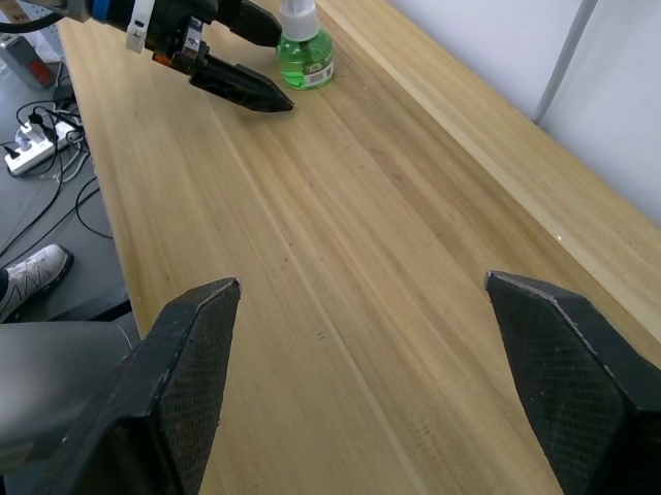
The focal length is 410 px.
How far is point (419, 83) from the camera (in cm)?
33.7
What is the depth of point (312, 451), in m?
0.205
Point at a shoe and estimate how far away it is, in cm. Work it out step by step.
Pixel: (29, 277)
Opposite edges: (18, 263), (39, 292)
Apparent size = sqrt((39 - 18)^2 + (292 - 263)^2) = 36 px
Physical size: about 8.2 cm
Depth = focal length * physical size / apparent size = 410 * 8.2 / 36 = 93.4 cm
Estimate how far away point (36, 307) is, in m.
0.948
